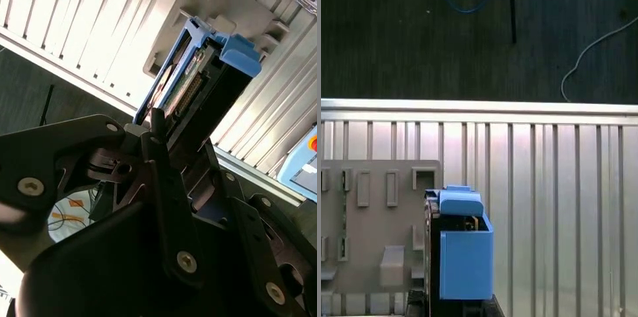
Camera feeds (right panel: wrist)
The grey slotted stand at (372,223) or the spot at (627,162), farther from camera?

The spot at (627,162).

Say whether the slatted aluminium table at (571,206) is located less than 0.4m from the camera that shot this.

Nope.

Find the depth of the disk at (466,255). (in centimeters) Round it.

12cm.

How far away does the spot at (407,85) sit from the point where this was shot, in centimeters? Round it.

137cm.

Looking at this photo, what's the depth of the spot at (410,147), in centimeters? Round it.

57cm.

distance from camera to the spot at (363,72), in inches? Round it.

53in.

